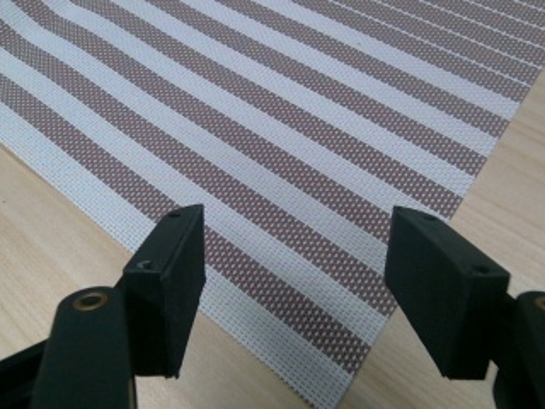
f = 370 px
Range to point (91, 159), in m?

Around 0.161 meters.

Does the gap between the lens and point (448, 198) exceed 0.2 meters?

no

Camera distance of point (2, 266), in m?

0.141 meters, roughly.

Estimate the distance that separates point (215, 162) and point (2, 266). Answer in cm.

I'd say 9.3 centimeters.

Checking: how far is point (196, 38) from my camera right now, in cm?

Maybe 19.0 centimeters.

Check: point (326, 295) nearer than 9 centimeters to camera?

no

